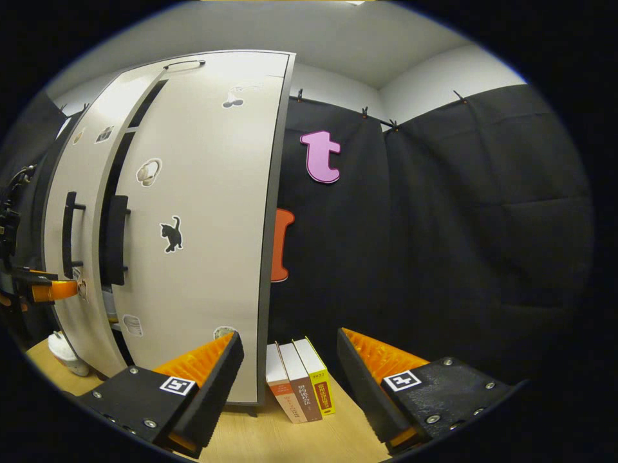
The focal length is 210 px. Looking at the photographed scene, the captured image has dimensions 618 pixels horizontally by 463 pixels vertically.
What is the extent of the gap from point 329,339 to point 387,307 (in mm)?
319

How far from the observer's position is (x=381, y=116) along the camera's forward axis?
3.827 ft

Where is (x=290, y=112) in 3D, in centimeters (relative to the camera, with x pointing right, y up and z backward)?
(-7.0, 65.3, -83.7)

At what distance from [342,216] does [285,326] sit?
0.569 meters

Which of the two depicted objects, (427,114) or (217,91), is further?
(427,114)

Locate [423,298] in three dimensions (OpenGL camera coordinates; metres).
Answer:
(0.496, -0.313, -0.742)

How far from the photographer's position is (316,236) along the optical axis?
2.670 feet

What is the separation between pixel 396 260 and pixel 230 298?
816 millimetres

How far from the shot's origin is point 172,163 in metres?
0.251

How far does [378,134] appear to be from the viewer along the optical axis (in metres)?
0.999

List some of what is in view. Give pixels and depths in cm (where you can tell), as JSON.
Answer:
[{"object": "table", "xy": [259, 437]}, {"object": "beige shoe cabinet", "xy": [207, 161], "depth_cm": 27.1}]

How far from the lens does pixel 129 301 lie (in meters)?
0.216

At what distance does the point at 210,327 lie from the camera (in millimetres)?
263

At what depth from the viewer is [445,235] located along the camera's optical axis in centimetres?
71.6

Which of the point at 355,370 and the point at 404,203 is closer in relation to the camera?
the point at 355,370

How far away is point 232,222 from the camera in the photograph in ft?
0.925

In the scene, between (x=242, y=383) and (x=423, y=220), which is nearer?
(x=242, y=383)

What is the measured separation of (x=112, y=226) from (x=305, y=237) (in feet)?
2.190
